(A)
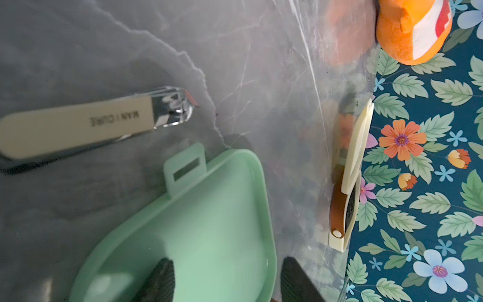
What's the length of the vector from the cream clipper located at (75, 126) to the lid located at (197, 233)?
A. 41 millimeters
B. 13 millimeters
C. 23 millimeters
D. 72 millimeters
D
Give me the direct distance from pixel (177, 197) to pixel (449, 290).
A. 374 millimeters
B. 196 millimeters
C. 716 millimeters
C
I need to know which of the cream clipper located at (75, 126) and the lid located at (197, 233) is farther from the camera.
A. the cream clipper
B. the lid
B
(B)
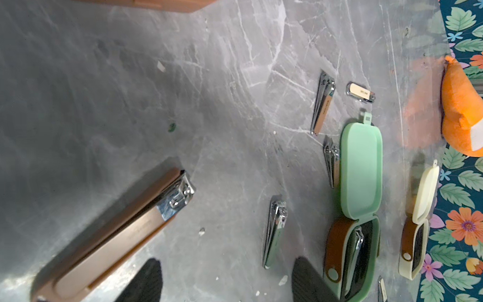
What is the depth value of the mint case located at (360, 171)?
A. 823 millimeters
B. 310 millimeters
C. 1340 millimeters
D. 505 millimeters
B
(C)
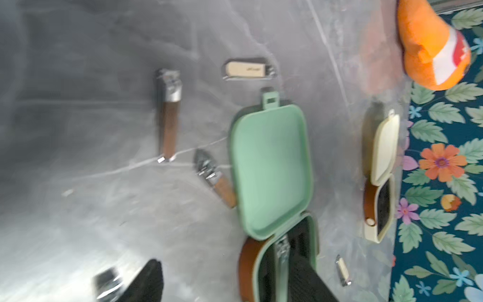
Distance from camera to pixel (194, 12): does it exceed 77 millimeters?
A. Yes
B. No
A
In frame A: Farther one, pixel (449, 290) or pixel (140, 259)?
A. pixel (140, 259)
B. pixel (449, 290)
B
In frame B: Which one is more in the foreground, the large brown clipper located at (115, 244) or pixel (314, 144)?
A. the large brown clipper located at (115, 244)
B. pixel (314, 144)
A
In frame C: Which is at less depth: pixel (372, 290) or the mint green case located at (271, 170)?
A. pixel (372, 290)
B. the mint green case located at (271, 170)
B
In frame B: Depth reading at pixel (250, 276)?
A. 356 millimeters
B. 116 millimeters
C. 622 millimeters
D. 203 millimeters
D
